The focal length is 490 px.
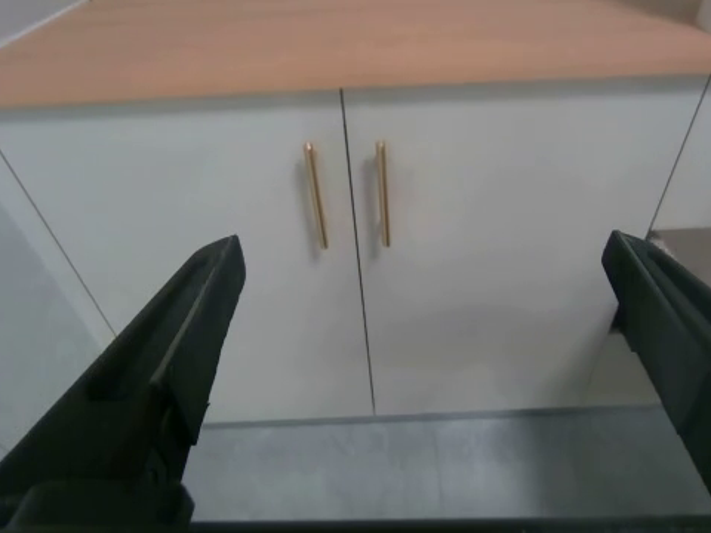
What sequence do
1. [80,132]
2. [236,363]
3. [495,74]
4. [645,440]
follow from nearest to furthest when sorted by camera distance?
[495,74] → [80,132] → [236,363] → [645,440]

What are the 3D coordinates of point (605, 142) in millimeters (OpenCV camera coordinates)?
(300, -148, 551)

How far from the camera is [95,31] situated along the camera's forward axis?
0.672m

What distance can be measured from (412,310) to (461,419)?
15.81 inches

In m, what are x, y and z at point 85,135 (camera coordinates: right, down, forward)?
(-0.299, -0.146, 0.559)

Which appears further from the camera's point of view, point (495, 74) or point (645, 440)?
point (645, 440)

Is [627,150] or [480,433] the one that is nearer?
[627,150]

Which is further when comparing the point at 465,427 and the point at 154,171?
the point at 465,427

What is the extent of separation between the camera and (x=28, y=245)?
2.184 ft

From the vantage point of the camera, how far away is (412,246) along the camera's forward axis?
0.665 meters

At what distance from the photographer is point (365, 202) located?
61.5cm

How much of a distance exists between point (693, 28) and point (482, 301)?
17.50 inches

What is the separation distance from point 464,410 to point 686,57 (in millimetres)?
709

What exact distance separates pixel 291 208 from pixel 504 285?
33.6 centimetres

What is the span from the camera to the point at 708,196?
60.0cm

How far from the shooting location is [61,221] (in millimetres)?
641

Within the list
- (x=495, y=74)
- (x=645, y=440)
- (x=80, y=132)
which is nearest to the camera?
(x=495, y=74)

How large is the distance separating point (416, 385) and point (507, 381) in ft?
0.563

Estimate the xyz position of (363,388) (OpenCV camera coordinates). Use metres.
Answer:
(0.020, 0.227, 0.895)

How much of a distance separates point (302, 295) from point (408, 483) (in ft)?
1.575

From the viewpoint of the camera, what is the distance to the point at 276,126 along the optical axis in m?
0.547

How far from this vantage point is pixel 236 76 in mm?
503

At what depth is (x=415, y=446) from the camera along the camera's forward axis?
39.04 inches
